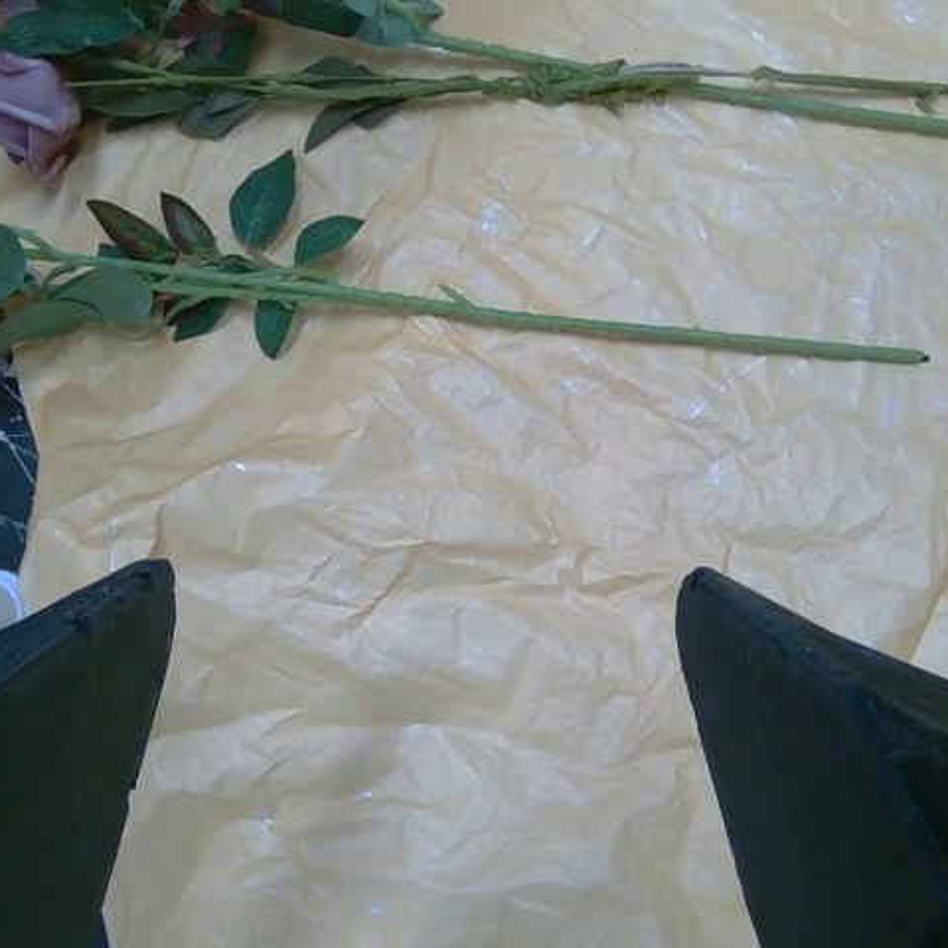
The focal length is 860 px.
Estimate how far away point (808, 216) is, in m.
0.341
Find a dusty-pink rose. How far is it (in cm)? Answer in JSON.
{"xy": [28, 113], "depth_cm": 31.8}
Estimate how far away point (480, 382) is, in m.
0.326
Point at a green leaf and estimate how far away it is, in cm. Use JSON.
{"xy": [261, 206], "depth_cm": 34.8}
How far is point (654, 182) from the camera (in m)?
0.347
